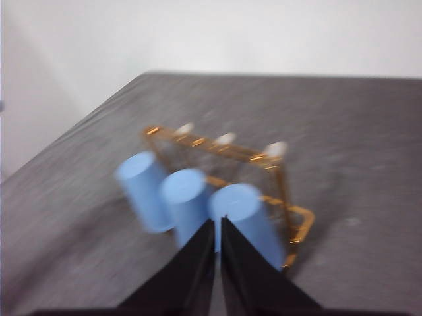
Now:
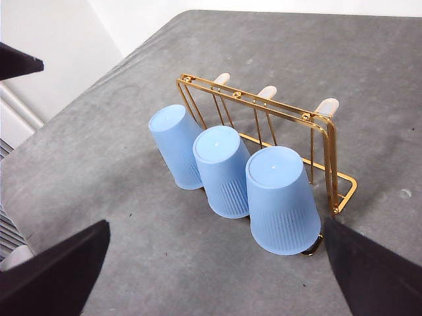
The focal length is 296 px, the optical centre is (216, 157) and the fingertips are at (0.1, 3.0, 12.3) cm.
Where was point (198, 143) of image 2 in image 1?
[165, 185]
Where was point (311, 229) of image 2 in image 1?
[274, 260]
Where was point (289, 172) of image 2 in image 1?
[249, 204]
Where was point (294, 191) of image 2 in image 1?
[255, 222]
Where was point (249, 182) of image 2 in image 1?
[214, 215]
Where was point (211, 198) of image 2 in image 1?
[183, 235]
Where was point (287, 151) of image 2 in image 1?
[246, 187]
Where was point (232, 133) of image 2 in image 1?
[197, 175]
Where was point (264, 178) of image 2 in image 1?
[228, 211]
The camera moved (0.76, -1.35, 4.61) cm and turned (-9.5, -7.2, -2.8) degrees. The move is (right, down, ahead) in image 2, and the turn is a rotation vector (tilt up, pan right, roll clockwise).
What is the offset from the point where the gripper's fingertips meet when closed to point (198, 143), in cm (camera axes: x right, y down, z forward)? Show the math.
In image 1: (165, 185)
Lens distortion: small
Without the rotation = (165, 185) rotated by (9.5, 7.2, 2.8) degrees = (203, 134)
Parallax in y = 134 - 143 = -9 px, too small to triangulate
Depth by eye ~ 34.7 cm
Right of the camera = (x - centre x) * depth / focal length = (198 - 216) * 34.7 / 296 = -2.1 cm
Down from the camera = (y - centre y) * depth / focal length = (143 - 157) * 34.7 / 296 = -1.6 cm
Offset = (right, down, depth) - fingertips = (-2.1, -1.6, 34.7) - (0.1, 3.0, 12.3) = (-2.2, -4.6, 22.4) cm
Between the fingers? no
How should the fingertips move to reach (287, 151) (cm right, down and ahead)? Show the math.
In image 1: (246, 187)
Lens distortion: small
Without the rotation = (246, 187) rotated by (9.5, 7.2, 2.8) degrees = (284, 140)
Parallax in y = 140 - 151 = -11 px
Pixels from centre = 140 - 157 = -17 px
Depth = (focal length * move down - pixels from centre * move ahead) / parallax = (296 * (-1.35) - (-17) * 4.61) / (-11) = (-399.6 - (-78.37)) / (-11) = -321.23 / (-11) = 29.2 cm
Right of the camera = (x - centre x) * depth / focal length = (287 - 216) * 29.2 / 296 = 7.0 cm
Down from the camera = (y - centre y) * depth / focal length = (151 - 157) * 29.2 / 296 = -0.6 cm
Offset = (right, down, depth) - fingertips = (7.0, -0.6, 29.2) - (0.1, 3.0, 12.3) = (6.9, -3.6, 16.9) cm
Between the fingers? no
